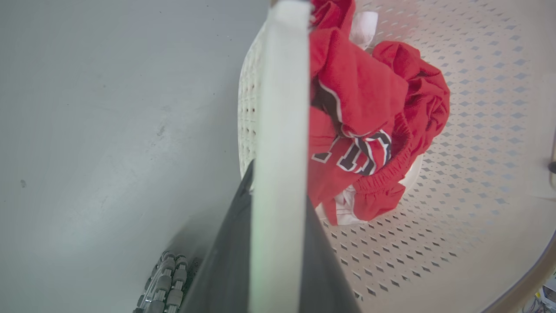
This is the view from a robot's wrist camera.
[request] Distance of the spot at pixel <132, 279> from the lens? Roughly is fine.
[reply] 38 centimetres
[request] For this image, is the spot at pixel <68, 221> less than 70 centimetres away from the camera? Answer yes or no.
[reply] Yes
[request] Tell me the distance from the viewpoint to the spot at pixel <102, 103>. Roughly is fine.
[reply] 33 centimetres
